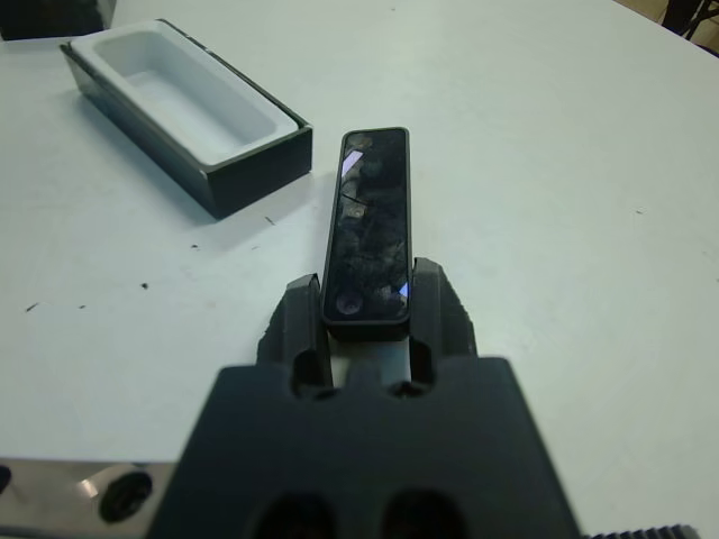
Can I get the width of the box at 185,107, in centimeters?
5.1 cm
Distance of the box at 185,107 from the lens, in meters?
0.148 m
